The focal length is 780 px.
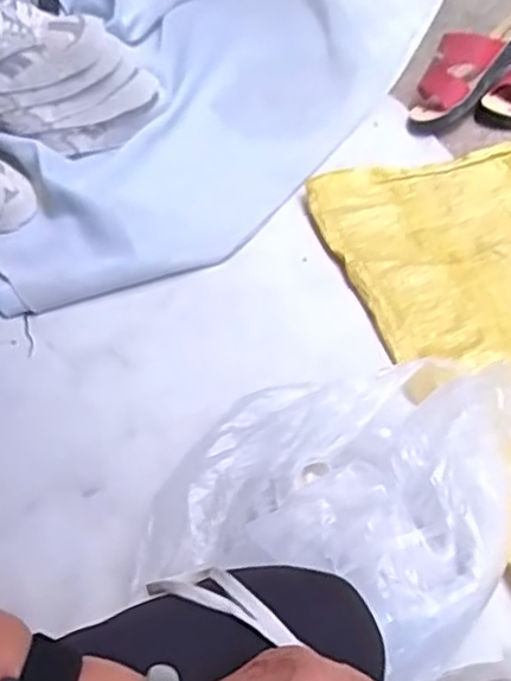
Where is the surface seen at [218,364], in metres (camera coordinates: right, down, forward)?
(-0.045, 0.034, 0.954)

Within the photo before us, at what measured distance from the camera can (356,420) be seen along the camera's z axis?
753mm

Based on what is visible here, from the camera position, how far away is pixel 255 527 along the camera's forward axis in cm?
62.5

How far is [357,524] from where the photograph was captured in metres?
0.62

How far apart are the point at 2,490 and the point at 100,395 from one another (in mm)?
161

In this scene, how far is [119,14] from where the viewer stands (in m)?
1.34

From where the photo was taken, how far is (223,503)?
69.6cm

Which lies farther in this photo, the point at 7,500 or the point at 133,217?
the point at 133,217

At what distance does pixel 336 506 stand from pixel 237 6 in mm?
1038

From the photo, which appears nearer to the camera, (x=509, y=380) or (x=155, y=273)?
(x=509, y=380)

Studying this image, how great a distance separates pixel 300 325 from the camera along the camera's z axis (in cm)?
98.1

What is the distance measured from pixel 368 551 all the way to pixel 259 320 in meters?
0.43

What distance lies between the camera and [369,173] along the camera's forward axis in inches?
44.14

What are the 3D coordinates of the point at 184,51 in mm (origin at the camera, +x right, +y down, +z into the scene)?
(-113, -448, 1315)

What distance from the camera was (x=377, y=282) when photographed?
38.83 inches

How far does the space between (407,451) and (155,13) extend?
39.76 inches

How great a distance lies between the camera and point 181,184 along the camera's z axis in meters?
1.14

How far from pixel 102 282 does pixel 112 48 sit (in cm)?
35.4

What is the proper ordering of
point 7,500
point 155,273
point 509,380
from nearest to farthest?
point 509,380, point 7,500, point 155,273

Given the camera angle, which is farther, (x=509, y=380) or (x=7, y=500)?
(x=7, y=500)

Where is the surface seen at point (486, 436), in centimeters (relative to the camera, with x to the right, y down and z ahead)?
(21.1, 9.0, 70.1)

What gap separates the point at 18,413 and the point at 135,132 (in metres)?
0.48

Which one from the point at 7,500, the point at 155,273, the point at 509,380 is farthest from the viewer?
the point at 155,273
